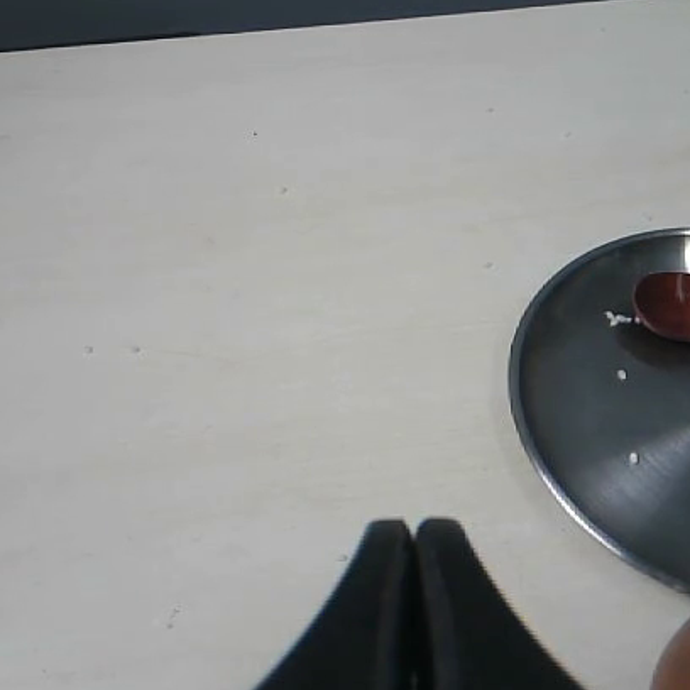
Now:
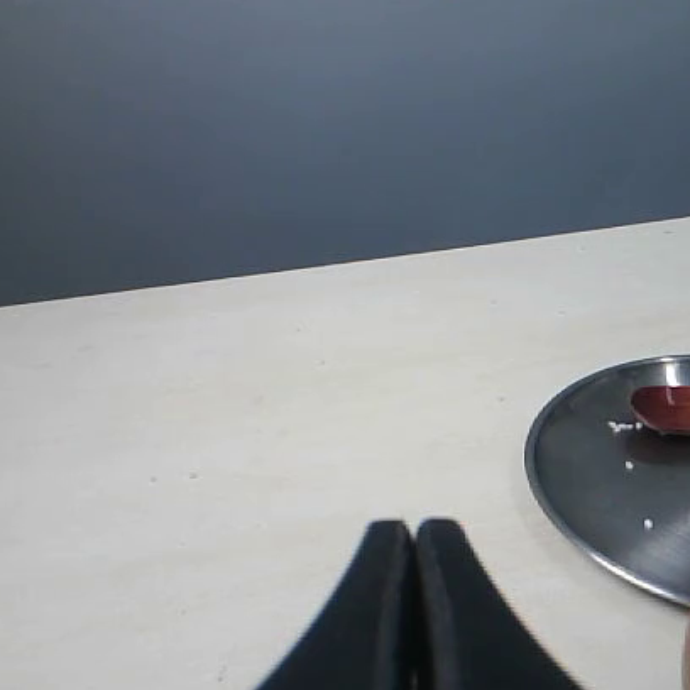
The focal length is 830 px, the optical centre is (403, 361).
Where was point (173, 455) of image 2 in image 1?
[112, 317]
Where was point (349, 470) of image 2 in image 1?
[312, 356]
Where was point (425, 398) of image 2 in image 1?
[402, 255]
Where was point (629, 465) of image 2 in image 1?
[622, 375]
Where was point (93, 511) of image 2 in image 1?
[24, 391]
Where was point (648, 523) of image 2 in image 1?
[633, 457]
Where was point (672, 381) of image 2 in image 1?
[685, 263]
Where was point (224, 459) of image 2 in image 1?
[170, 327]
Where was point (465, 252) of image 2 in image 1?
[462, 23]
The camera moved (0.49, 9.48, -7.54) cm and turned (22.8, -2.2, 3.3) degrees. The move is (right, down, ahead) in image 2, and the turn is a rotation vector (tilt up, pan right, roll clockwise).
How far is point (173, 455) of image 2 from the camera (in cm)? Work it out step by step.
Match in image 1: (112, 317)
Lens distortion: small
Without the rotation = (112, 317) rotated by (-22.8, 2.2, -3.3) degrees = (138, 675)
Shift in y = 675 - 455 = 220 px
Pixels from centre = 675 - 361 = 314 px
Depth = (focal length * move down - pixels from centre * move ahead) / shift = (830 * 9.48 - 314 * (-7.54)) / 220 = (7868.4 - (-2367.56)) / 220 = 10235.96 / 220 = 46.5 cm
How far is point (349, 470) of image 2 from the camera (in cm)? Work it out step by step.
Match in image 1: (312, 356)
Lens distortion: small
Without the rotation = (312, 356) rotated by (-22.8, 2.2, -3.3) degrees = (348, 708)
Shift in y = 708 - 470 = 238 px
Pixels from centre = 708 - 361 = 347 px
Depth = (focal length * move down - pixels from centre * move ahead) / shift = (830 * 9.48 - 347 * (-7.54)) / 238 = (7868.4 - (-2616.38)) / 238 = 10484.78 / 238 = 44.1 cm
